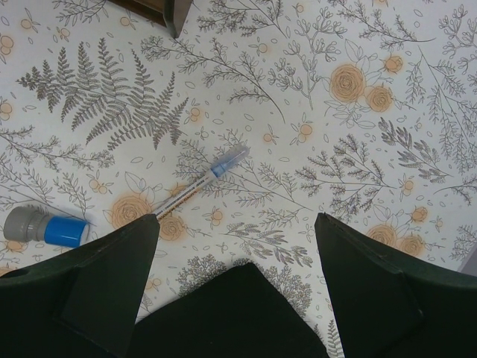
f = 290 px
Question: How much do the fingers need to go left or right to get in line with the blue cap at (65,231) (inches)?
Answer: 6.4 inches to the left

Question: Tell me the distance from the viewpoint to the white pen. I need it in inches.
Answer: approximately 11.9 inches

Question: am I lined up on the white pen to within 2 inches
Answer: no

